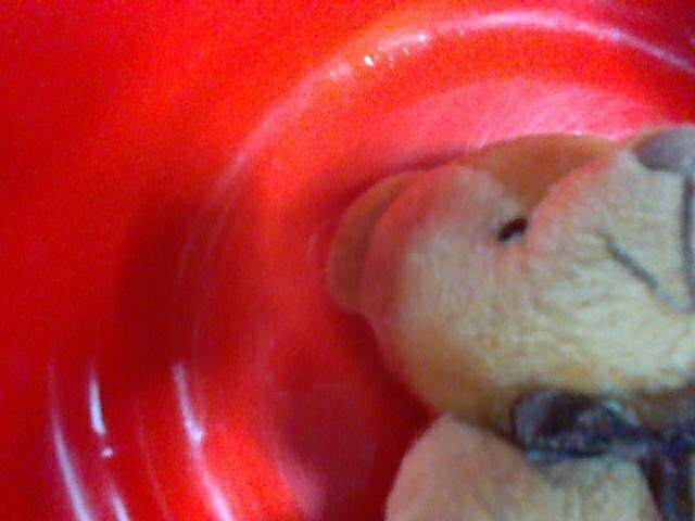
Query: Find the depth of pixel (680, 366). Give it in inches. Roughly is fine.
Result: 3 inches
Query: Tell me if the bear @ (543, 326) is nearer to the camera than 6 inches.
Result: Yes
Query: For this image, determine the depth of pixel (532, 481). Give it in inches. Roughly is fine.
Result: 3 inches
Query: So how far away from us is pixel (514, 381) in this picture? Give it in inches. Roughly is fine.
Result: 3 inches
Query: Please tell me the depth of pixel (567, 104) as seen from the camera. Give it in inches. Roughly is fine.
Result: 5 inches
